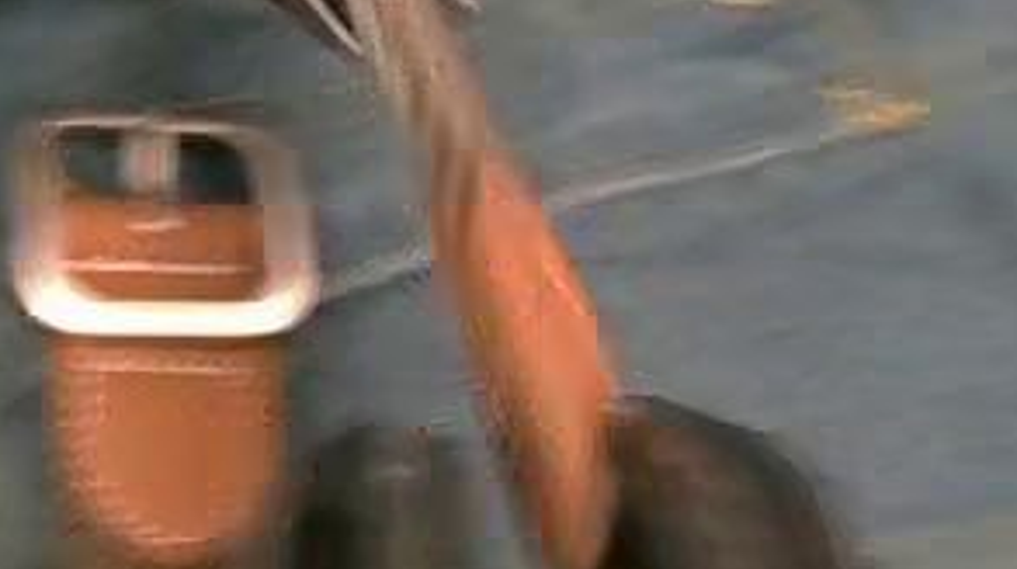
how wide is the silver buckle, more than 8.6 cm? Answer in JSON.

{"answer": false}

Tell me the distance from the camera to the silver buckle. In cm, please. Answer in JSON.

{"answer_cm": 21}

